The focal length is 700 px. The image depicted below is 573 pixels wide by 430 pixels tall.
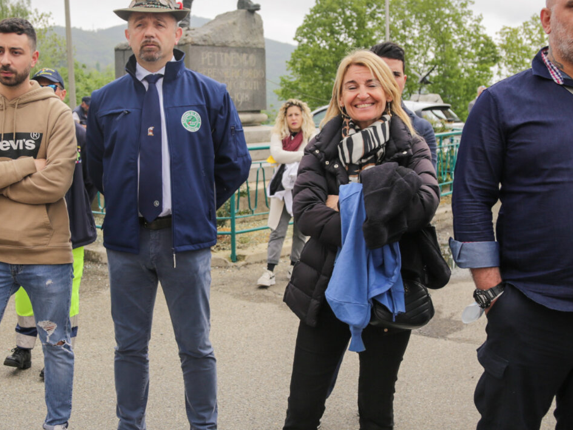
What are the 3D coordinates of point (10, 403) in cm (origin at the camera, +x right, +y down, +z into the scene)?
(-165, 113, 402)

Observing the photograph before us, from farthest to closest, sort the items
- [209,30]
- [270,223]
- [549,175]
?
[209,30], [270,223], [549,175]

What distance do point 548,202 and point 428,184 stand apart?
1.39 feet

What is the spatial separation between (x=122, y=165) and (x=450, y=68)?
2006 inches

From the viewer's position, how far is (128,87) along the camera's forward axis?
3327 millimetres

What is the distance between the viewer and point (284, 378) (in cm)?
453

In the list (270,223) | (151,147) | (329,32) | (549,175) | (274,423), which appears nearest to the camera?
(549,175)

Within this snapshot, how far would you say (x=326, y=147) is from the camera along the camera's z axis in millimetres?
2752

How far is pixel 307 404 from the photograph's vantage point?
8.87ft

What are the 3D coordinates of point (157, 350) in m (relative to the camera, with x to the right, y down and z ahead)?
(-0.94, 0.98, 4.98)

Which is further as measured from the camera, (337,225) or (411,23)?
(411,23)

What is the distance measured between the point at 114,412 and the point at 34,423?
446mm

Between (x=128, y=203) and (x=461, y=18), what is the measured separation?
52.7m

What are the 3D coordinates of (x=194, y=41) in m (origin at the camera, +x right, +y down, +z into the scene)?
(-1.56, -2.92, 11.62)

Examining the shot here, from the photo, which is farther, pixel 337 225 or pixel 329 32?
pixel 329 32

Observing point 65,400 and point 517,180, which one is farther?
point 65,400

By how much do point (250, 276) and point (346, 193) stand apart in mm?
4792

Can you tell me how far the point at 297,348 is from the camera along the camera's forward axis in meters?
2.78

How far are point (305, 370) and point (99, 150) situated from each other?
1.60 metres

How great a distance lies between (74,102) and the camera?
37.7 metres

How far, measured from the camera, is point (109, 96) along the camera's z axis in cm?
334

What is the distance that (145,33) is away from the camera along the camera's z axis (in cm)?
326

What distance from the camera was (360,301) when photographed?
252 cm
